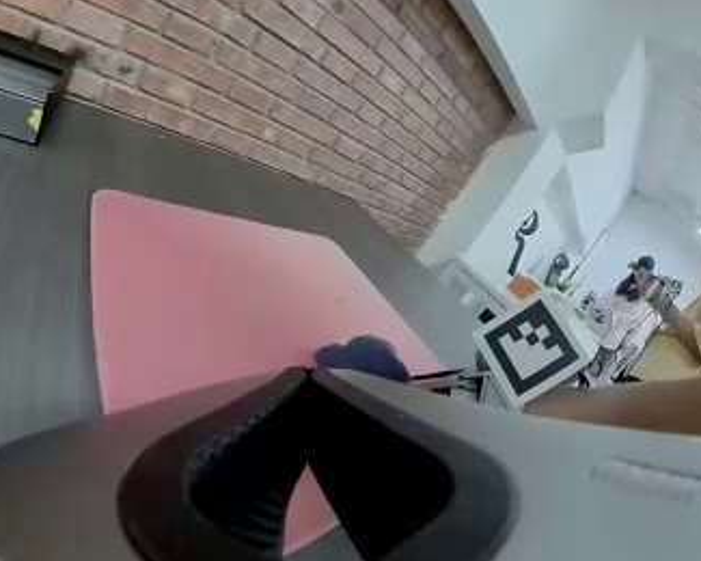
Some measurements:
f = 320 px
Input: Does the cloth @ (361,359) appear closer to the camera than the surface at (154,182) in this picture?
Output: yes
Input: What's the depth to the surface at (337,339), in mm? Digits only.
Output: 401
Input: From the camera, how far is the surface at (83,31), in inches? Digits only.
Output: 13.8
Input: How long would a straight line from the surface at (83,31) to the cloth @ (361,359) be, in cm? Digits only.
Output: 70.1
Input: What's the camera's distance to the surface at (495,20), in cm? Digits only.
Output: 71.6
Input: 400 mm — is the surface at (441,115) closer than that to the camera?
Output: no
